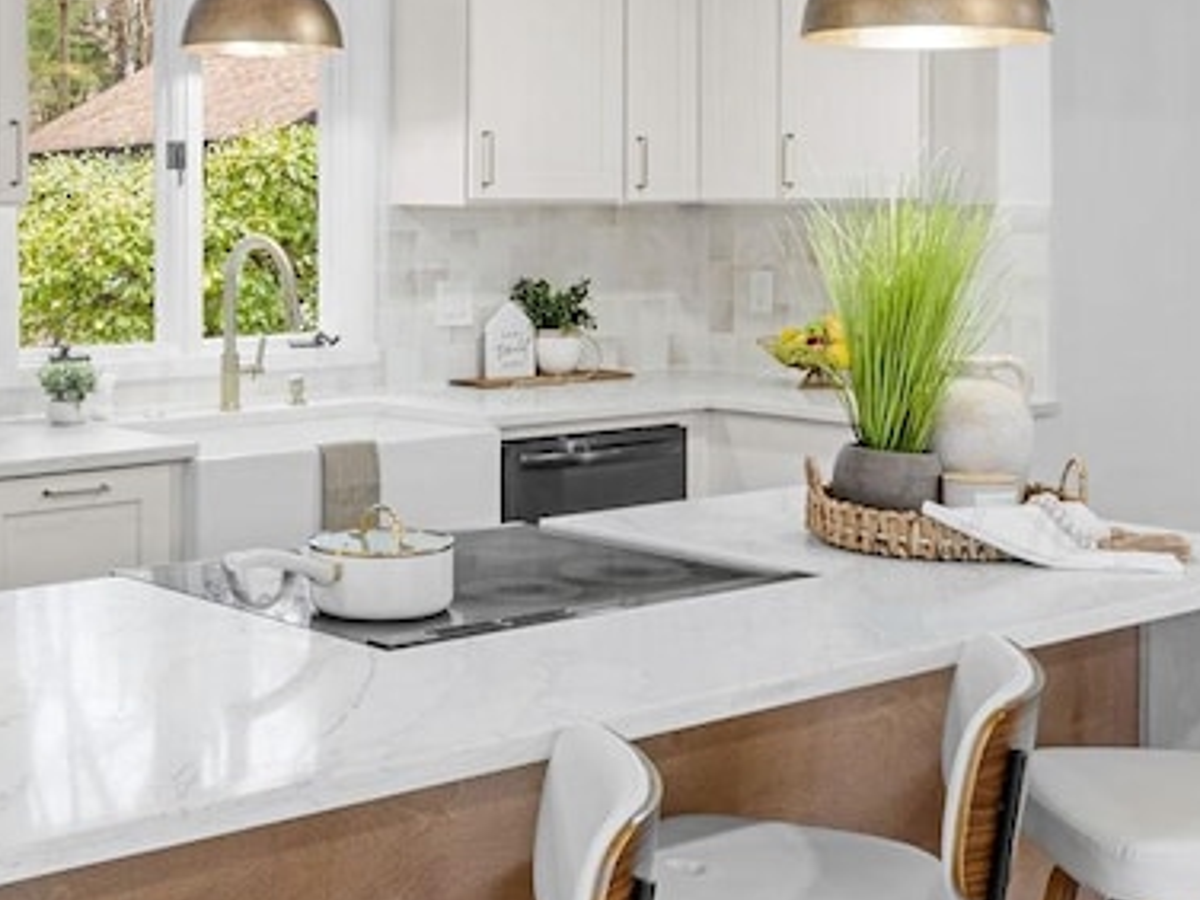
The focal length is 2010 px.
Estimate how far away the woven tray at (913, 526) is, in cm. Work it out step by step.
Endpoints: (803, 461), (1002, 560)
Real span: about 34.5 cm
Span in pixels = sqrt((1002 - 803)^2 + (560 - 461)^2) = 222 px
Distance from the camera = focal length * real span / span in pixels = 2010 * 34.5 / 222 = 312.4 cm
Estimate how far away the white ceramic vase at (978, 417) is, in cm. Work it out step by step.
Endpoints: (984, 355), (984, 476)
Real span: about 19.2 cm
Span in pixels = 476 - 355 = 121 px
Distance from the camera = focal length * real span / span in pixels = 2010 * 19.2 / 121 = 318.9 cm
